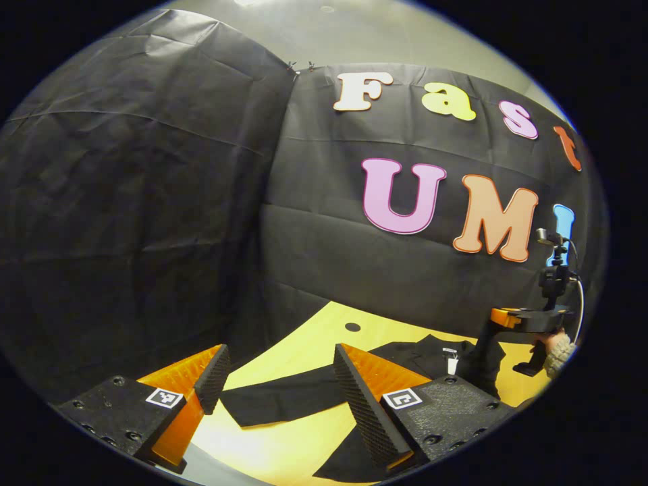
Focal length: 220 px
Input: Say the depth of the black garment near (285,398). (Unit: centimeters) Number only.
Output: 28.6
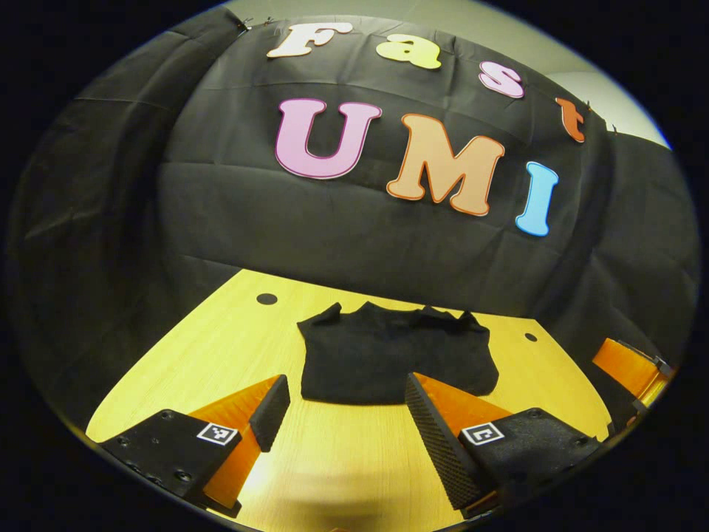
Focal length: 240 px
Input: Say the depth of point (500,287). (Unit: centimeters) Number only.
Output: 66.4
